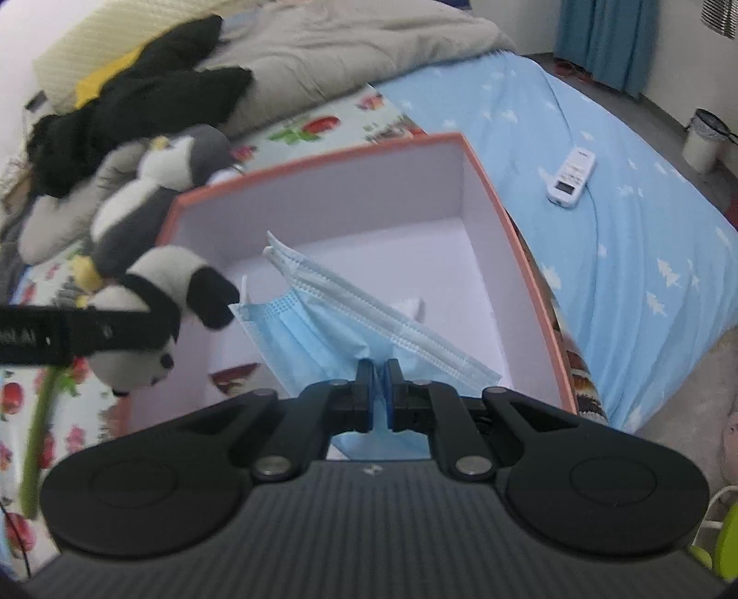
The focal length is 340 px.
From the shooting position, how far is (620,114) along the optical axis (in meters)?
1.359

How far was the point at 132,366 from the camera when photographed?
137 millimetres

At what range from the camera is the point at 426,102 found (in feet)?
1.792

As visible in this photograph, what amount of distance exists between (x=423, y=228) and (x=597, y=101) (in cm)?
187.1

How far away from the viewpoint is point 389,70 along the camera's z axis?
23.53 inches

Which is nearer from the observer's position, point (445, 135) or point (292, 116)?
point (445, 135)

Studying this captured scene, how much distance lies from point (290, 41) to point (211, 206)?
574 mm

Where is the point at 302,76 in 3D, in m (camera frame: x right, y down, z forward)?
(-0.137, -0.394, 0.551)

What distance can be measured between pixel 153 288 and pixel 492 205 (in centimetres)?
24.4

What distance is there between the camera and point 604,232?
0.342m

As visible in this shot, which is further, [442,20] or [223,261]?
[442,20]

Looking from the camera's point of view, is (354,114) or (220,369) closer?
(220,369)

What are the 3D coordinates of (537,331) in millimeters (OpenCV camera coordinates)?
(104, 30, 201)

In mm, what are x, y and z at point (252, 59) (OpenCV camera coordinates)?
(-253, -464, 560)

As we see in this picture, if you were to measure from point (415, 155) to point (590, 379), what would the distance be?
249 millimetres

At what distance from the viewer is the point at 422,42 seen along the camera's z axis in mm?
588

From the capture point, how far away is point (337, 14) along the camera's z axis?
2.489ft

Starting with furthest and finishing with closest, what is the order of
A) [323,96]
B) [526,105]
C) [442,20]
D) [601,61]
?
[601,61], [442,20], [323,96], [526,105]

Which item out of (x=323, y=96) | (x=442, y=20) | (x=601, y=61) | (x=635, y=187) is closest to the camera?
(x=635, y=187)

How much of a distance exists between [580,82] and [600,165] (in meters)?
1.809

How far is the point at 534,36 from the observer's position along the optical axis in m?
1.509

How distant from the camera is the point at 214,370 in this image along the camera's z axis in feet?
1.093

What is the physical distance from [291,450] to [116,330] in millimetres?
111
